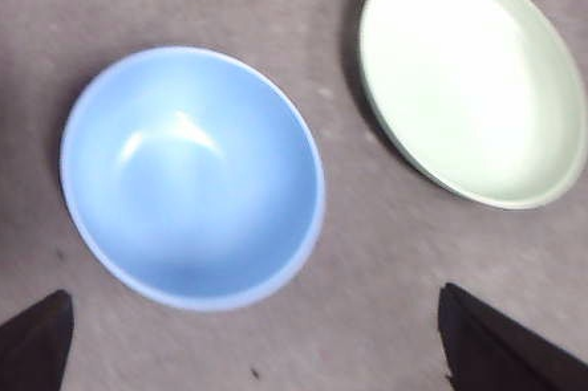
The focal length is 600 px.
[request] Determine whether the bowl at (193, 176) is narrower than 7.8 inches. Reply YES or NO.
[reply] YES
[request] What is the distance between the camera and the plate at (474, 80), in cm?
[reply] 47.0 centimeters from the camera.
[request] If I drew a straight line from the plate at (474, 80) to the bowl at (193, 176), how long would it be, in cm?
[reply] Approximately 24.9 centimeters.
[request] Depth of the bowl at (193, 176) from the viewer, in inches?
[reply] 13.8 inches or so.
